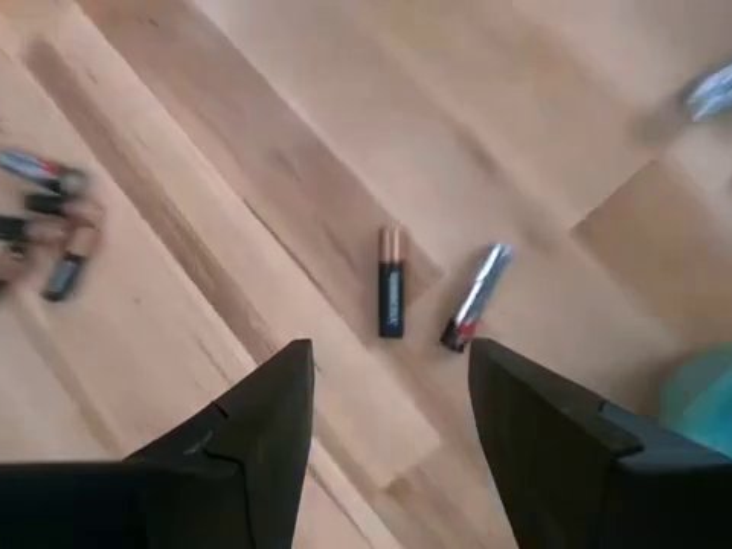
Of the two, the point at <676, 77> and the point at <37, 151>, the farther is the point at <37, 151>.
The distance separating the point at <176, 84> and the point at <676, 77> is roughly 20.1 centimetres.
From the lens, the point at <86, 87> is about 24.2 centimetres away.
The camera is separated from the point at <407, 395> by 19.9 centimetres.
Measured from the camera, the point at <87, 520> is 3.5 centimetres away.
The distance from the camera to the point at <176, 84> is 22.6 centimetres.
